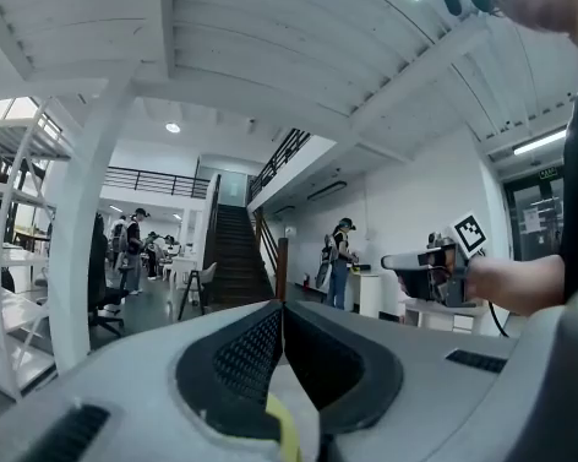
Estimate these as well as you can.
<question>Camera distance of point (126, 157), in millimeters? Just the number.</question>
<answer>5041</answer>
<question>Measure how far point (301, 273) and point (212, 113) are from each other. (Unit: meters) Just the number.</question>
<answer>6.135</answer>
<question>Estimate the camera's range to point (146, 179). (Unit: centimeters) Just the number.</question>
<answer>538.6</answer>
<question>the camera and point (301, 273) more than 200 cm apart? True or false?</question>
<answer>True.</answer>
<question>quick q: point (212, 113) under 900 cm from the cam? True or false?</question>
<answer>True.</answer>
